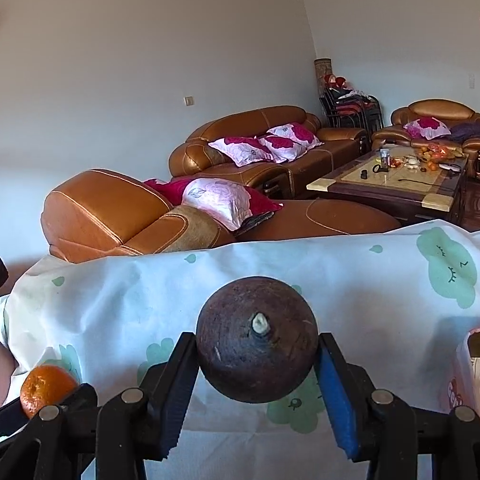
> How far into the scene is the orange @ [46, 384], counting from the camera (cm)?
I'd say 14 cm.
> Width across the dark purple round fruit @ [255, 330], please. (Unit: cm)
roughly 5 cm
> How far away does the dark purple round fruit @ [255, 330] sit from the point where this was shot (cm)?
I'd say 9 cm.
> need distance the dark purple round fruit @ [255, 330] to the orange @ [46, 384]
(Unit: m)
Estimated: 0.15 m.
